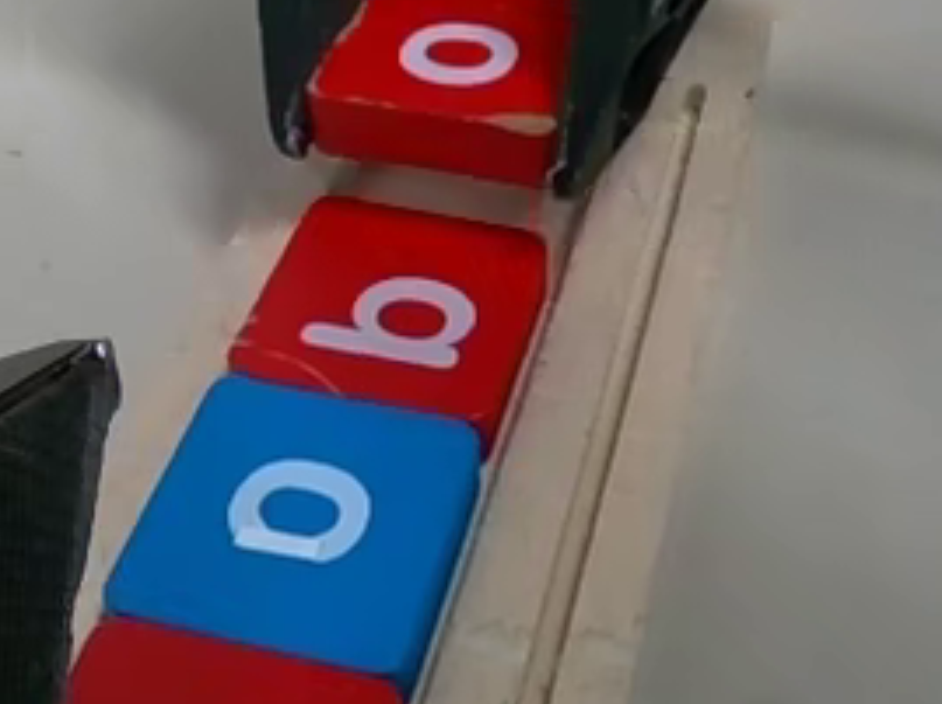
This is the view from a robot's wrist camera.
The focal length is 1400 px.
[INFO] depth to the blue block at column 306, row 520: 12.4 cm.
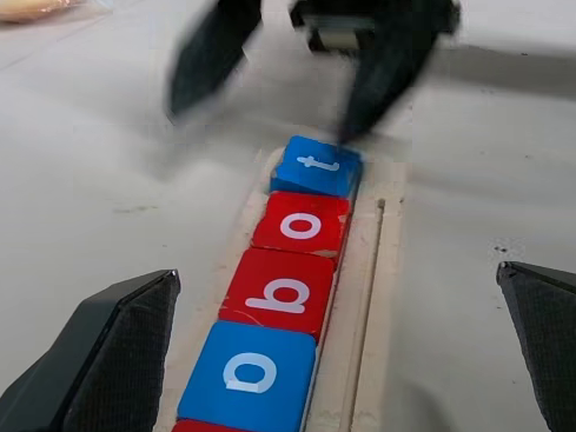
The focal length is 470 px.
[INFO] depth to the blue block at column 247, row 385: 10.8 cm.
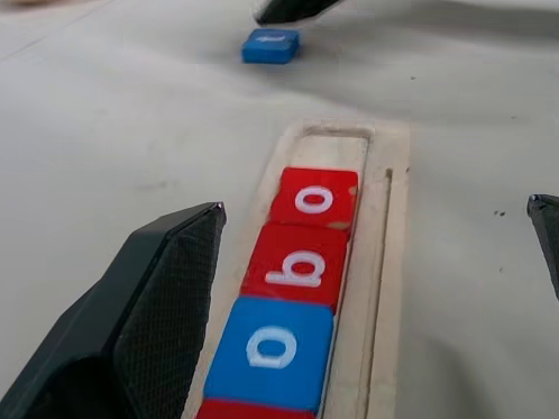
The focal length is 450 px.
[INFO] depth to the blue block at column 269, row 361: 11.3 cm.
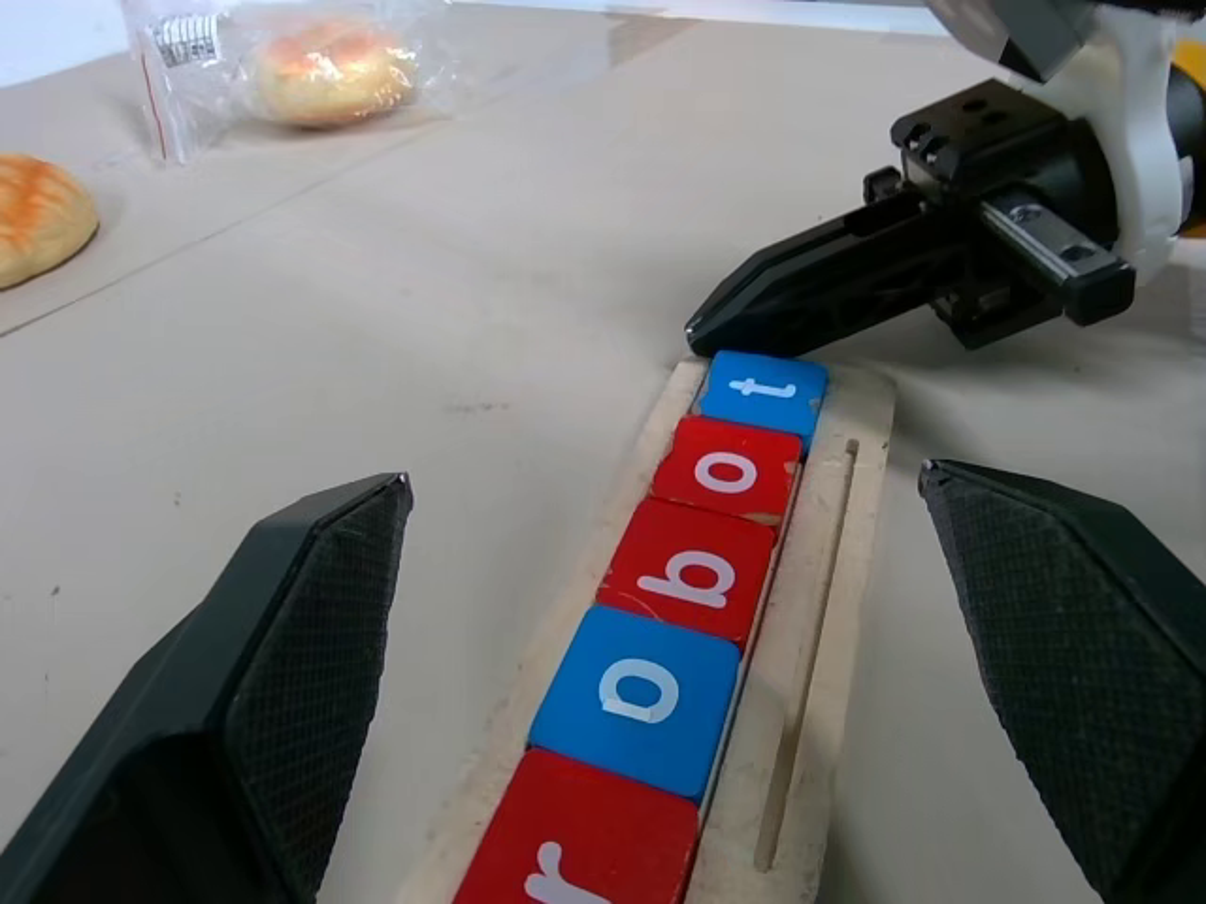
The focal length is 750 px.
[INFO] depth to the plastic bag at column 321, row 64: 34.0 cm.
